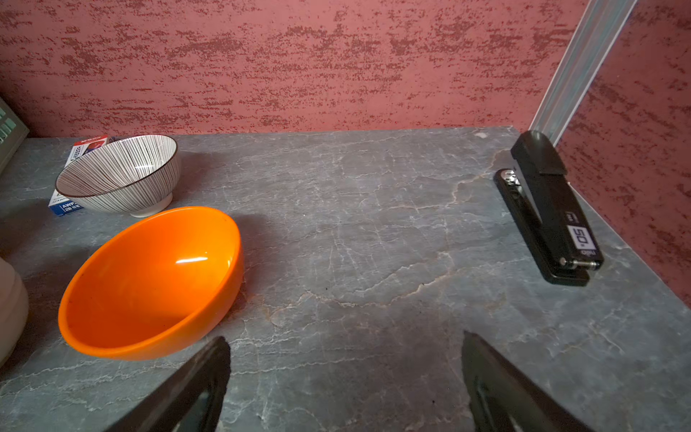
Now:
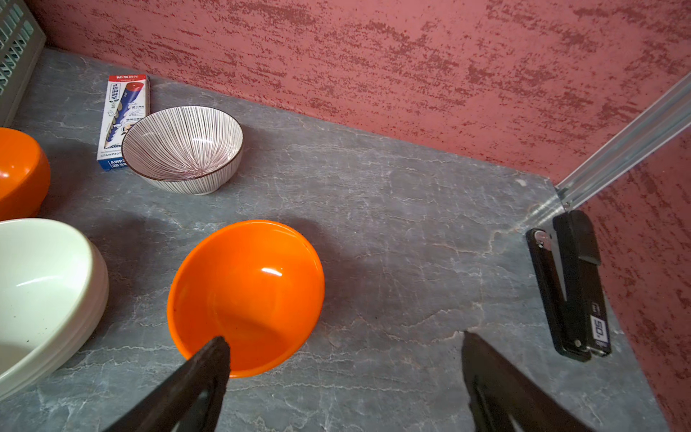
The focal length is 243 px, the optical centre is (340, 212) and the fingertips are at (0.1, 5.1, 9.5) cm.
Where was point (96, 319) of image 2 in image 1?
[9, 346]
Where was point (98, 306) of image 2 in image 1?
[8, 331]
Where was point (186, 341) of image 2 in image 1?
[86, 341]
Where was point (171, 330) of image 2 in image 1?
[63, 332]
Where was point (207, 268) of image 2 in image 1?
[116, 265]
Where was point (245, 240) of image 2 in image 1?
[163, 230]
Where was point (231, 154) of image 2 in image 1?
[163, 163]
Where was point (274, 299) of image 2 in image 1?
[188, 284]
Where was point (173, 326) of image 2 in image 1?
[65, 327]
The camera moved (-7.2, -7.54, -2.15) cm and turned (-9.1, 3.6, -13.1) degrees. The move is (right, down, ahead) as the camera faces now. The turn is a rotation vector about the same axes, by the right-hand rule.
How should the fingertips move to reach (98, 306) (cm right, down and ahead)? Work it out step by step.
Same point in image 1: (8, 331)
Lens distortion: small
Without the rotation = (8, 331) rotated by (9.1, -3.6, 13.1) degrees = (-40, 213)
Parallax in x = -40 − 98 = -138 px
Pixels from centre = -40 − 340 = -380 px
Depth = (focal length × move right − pixels from centre × move ahead) / parallax = (243 × (-7.2) − (-380) × (-2.15)) / (-138) = (-1749.6 − 817) / (-138) = -2566.6 / (-138) = 18.6 cm
Right of the camera ≈ -18.7 cm
Down from the camera ≈ 6.8 cm
From the fingertips = (right, down, depth) − fingertips = (-18.7, 6.8, 18.6) − (0.1, 5.1, 9.5) = (-18.8, 1.7, 9.1) cm
Between the fingers? no
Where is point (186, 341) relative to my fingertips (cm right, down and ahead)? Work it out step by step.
Same point in image 1: (86, 341)
Lens distortion: small
Without the rotation = (86, 341) rotated by (9.1, -3.6, 13.1) degrees = (47, 241)
Parallax in x = 47 − 186 = -139 px
Pixels from centre = 47 − 340 = -293 px
Depth = (focal length × move right − pixels from centre × move ahead) / parallax = (243 × (-7.2) − (-293) × (-2.15)) / (-139) = (-1749.6 − 629.95) / (-139) = -2379.55 / (-139) = 17.1 cm
Right of the camera ≈ -10.9 cm
Down from the camera ≈ 8.5 cm
From the fingertips = (right, down, depth) − fingertips = (-10.9, 8.5, 17.1) − (0.1, 5.1, 9.5) = (-11.0, 3.4, 7.6) cm
Between the fingers? no
